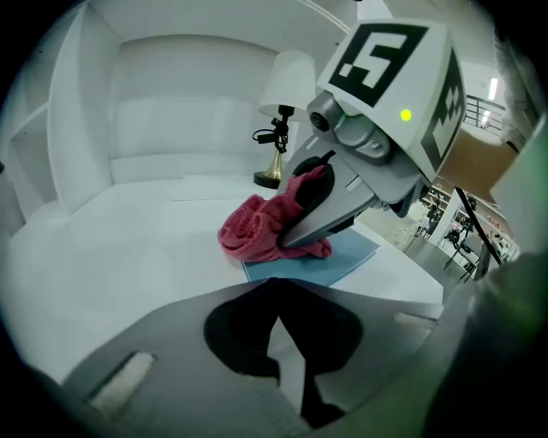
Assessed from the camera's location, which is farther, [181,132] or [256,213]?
[181,132]

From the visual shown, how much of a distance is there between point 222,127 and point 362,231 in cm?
51.8

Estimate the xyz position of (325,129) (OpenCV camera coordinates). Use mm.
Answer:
(48, -82, 102)

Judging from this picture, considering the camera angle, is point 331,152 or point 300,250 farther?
point 300,250

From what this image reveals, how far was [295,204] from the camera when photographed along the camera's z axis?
4.79 inches

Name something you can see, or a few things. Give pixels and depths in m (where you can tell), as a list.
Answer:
- cloth [258, 232]: 0.118 m
- white shade [284, 86]

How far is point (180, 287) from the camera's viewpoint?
0.314 ft

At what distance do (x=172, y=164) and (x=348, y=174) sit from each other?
1.579 ft

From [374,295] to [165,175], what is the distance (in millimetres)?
576

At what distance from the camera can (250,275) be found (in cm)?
12.0

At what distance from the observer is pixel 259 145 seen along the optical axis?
450mm

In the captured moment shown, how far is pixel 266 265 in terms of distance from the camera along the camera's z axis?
0.13 metres

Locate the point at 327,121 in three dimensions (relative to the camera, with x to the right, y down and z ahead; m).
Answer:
(0.046, -0.083, 0.092)

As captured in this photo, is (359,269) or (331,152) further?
(359,269)

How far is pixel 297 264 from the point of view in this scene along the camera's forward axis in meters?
0.14

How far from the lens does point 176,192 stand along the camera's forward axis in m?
0.27

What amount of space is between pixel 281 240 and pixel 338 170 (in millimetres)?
90

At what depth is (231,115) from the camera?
0.36 metres
